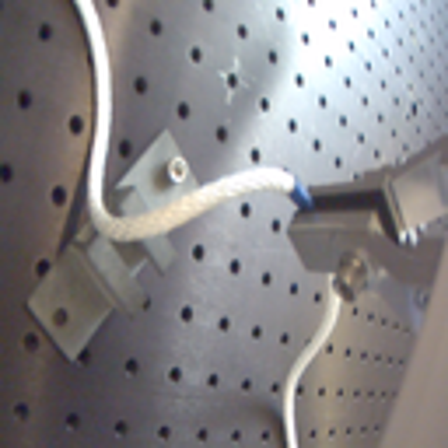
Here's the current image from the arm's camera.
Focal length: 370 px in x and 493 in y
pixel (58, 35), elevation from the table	0.0 centimetres
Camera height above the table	16.2 centimetres
